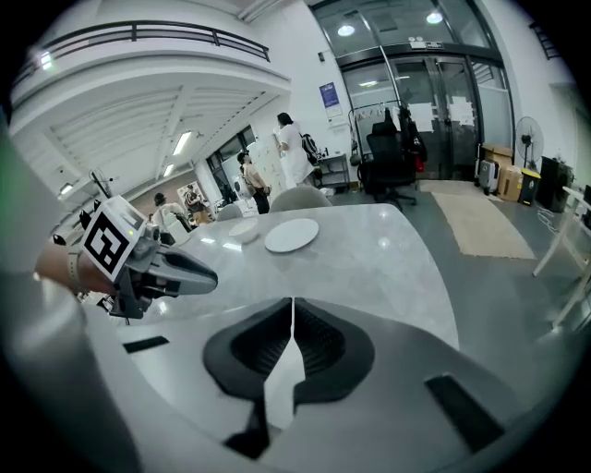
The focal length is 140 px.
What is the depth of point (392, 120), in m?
1.589
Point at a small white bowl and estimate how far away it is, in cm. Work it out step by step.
Location: (245, 232)
Endpoints: (233, 238), (257, 224)
Size in pixels = √((257 − 233)² + (238 − 224)²) = 28 px
Actual size ≈ 8.6 cm
Depth = focal length × actual size ÷ size in pixels = 140 × 8.6 ÷ 28 = 43.0 cm
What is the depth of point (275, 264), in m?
0.312
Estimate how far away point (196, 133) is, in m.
2.438
